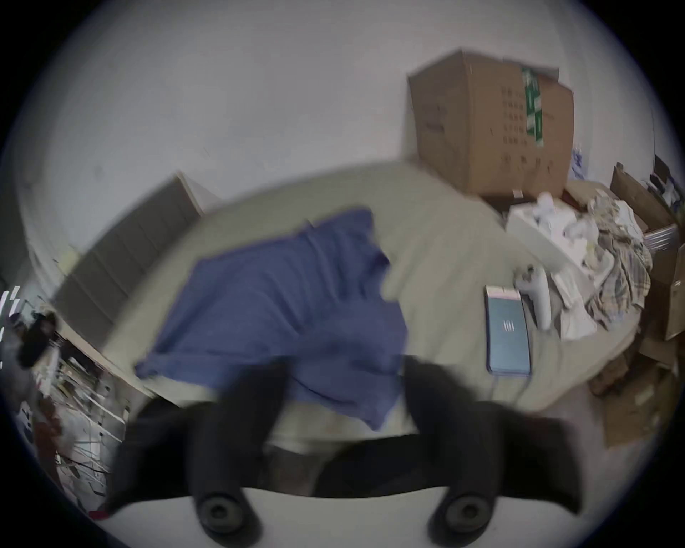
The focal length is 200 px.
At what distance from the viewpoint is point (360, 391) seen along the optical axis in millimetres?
225

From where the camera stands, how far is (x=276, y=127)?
35.37 inches

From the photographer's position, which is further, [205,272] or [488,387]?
[205,272]

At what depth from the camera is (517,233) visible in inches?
14.33

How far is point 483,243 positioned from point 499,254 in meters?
0.048

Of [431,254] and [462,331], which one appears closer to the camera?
[462,331]

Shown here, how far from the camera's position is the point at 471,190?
1.801ft

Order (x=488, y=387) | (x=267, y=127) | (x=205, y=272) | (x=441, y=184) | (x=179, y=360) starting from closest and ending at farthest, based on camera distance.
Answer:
(x=488, y=387)
(x=179, y=360)
(x=205, y=272)
(x=441, y=184)
(x=267, y=127)

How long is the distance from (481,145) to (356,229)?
1.569 ft

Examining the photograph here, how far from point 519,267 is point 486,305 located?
0.149 m

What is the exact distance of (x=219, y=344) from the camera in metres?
0.333

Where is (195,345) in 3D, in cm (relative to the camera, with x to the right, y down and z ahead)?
(-31.0, 15.0, 33.9)

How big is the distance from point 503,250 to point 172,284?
1036mm

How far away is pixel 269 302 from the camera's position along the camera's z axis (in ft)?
1.256

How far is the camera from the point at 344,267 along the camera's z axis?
40.7 centimetres

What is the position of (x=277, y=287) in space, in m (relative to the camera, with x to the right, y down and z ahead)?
(-0.135, 0.028, 0.411)

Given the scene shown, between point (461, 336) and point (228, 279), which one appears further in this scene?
point (228, 279)

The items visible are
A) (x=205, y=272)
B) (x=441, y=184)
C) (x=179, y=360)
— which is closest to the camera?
(x=179, y=360)

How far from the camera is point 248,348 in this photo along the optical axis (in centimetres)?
31.9

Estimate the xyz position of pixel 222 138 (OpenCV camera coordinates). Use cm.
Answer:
(-72.2, -81.9, 90.5)

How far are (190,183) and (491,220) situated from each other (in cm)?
167.7

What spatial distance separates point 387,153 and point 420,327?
105.4cm

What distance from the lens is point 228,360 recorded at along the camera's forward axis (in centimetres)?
30.6
